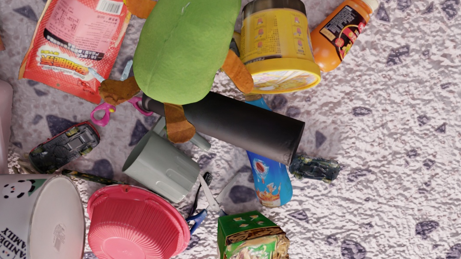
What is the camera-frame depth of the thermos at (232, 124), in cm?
60.6
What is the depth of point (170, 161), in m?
0.634
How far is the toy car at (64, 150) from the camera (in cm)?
67.3
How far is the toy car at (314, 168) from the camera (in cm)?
71.0
